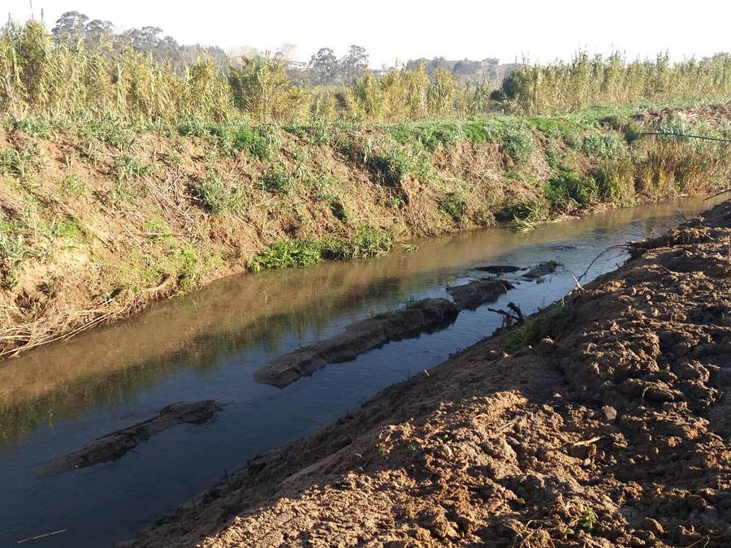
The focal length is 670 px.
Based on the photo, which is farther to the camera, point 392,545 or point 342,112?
point 342,112

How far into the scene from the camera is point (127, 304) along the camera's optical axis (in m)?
9.89

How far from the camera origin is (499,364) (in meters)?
5.52

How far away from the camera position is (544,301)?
32.4ft

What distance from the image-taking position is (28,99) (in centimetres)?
1426

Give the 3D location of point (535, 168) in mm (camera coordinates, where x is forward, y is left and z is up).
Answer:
(18840, -4722, 2939)

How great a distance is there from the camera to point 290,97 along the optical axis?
19.5 meters

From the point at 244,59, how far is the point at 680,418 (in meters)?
16.7

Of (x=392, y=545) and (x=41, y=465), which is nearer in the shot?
(x=392, y=545)

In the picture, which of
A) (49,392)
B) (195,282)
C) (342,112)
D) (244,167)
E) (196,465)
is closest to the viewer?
(196,465)

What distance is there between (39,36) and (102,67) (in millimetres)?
1753

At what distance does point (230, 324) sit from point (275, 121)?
894cm

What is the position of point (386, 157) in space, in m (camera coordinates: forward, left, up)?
(15.84, -0.48, 2.76)

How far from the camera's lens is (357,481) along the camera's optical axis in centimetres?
380

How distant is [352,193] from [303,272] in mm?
3017

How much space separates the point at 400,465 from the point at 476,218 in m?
13.1

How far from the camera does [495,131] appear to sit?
18843mm

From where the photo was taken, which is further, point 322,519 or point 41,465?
point 41,465

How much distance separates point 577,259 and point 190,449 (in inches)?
356

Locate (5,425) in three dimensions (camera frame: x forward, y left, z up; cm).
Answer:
(672, 369, -155)

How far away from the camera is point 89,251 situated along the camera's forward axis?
33.1 ft

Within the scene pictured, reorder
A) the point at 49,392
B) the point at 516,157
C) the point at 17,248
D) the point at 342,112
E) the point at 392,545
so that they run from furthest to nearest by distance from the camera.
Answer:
1. the point at 342,112
2. the point at 516,157
3. the point at 17,248
4. the point at 49,392
5. the point at 392,545

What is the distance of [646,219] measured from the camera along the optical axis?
17.0 meters
